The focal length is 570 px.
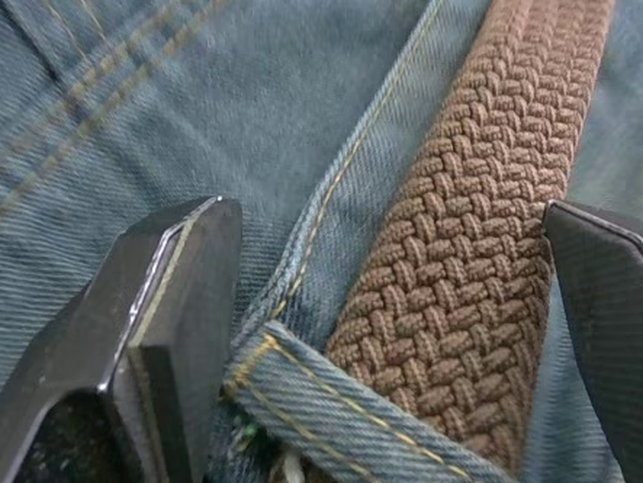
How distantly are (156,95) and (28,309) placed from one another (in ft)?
0.138

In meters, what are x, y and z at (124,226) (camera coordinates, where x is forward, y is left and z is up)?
(0.093, 0.032, 0.002)

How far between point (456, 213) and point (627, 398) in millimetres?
38

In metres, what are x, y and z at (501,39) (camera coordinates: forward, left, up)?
(0.118, -0.038, 0.043)

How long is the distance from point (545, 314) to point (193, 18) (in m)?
0.085

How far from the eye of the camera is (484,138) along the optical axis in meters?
0.106

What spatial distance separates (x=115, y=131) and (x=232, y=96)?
0.025m

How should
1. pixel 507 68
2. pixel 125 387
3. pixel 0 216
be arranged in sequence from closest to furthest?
pixel 125 387 < pixel 0 216 < pixel 507 68

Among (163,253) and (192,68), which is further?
(192,68)

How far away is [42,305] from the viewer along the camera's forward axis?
8.4 cm

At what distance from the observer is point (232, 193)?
0.104 metres

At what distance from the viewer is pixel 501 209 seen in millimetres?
98

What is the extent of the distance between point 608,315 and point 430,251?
0.092 ft

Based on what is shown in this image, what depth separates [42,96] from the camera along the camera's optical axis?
0.095m

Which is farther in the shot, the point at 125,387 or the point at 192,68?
the point at 192,68

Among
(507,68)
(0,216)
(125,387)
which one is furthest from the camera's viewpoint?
(507,68)

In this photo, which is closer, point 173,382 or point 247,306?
point 173,382

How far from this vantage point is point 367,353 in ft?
0.275

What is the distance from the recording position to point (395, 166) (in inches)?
4.29

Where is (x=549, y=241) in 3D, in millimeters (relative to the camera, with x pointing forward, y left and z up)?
(98, -40, 0)

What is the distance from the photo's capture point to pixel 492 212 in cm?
9.7

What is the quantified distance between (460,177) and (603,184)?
51 millimetres

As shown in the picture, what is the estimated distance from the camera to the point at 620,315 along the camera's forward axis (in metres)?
0.073
